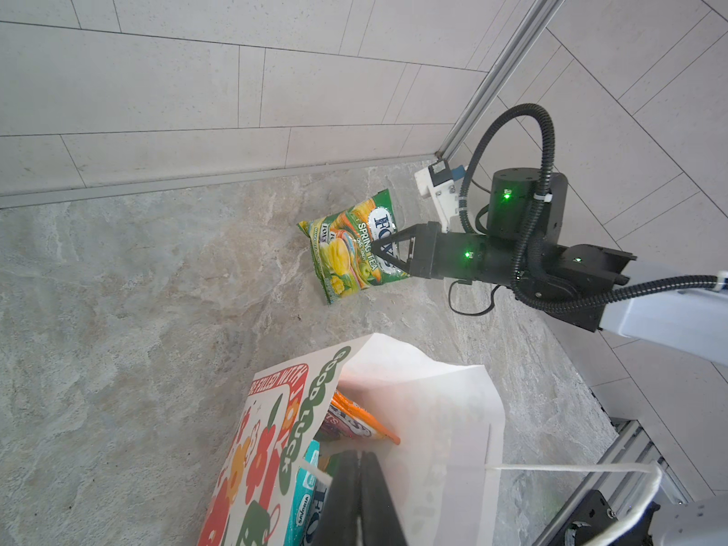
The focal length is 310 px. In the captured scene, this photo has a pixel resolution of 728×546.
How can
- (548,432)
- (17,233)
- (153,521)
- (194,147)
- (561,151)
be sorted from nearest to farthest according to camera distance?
1. (153,521)
2. (17,233)
3. (194,147)
4. (548,432)
5. (561,151)

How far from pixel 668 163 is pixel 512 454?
52.8 centimetres

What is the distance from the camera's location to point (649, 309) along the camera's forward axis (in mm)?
289

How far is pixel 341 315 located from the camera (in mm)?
507

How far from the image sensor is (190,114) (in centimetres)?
46.2

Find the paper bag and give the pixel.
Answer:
[427, 401]

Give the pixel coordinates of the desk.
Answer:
(120, 331)

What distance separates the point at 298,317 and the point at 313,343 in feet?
0.149

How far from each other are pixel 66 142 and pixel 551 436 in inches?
34.52

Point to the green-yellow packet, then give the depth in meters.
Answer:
(346, 250), 0.481 meters

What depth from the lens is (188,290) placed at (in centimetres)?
43.3

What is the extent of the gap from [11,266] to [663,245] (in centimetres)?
99.6

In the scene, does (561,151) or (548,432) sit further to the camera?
(561,151)

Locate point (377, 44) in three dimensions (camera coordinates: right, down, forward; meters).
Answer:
(0.021, -0.352, 0.526)

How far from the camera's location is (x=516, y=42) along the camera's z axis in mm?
662

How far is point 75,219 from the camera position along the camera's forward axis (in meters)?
0.422

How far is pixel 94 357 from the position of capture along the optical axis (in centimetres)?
35.4

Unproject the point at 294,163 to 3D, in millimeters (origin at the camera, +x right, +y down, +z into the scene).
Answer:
(-147, -211, 640)

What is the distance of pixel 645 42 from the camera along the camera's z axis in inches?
21.04

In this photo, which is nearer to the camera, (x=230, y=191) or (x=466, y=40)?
(x=230, y=191)
